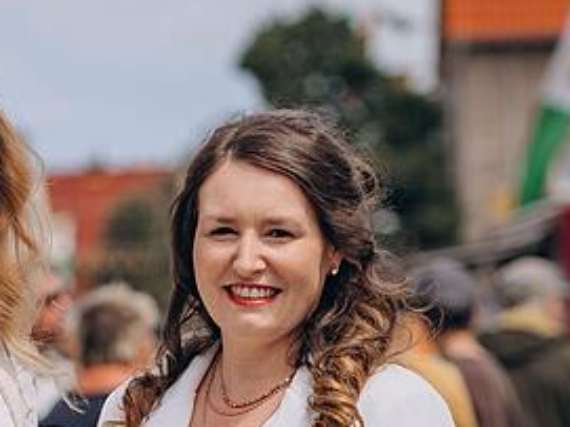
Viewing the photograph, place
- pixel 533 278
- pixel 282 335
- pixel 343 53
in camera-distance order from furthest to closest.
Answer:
1. pixel 343 53
2. pixel 533 278
3. pixel 282 335

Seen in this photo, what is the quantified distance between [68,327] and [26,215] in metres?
5.02

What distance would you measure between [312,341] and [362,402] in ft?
0.55

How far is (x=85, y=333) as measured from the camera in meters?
6.75

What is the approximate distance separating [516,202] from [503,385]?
110 feet

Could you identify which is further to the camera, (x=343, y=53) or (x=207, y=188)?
(x=343, y=53)

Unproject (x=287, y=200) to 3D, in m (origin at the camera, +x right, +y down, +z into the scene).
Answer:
(0.00, -0.02, 3.58)

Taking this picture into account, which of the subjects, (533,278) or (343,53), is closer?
(533,278)

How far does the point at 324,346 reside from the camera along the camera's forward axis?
143 inches

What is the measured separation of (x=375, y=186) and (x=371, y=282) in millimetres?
220

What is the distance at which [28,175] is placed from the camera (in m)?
3.76

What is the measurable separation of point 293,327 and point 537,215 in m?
27.3

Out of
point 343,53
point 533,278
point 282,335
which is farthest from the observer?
point 343,53

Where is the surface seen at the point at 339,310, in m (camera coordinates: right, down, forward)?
(0.09, 0.16, 3.66)

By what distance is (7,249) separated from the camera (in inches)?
150

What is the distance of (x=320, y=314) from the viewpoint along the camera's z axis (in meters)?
3.68

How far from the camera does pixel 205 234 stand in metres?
3.61

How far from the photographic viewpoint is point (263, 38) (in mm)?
60143

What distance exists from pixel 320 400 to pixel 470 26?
51.3 metres

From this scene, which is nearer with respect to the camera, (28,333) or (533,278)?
(28,333)

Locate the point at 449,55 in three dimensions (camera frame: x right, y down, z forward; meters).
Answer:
(4.25, -4.10, 58.39)

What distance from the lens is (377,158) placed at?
13.2 feet

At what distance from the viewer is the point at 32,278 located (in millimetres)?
3883
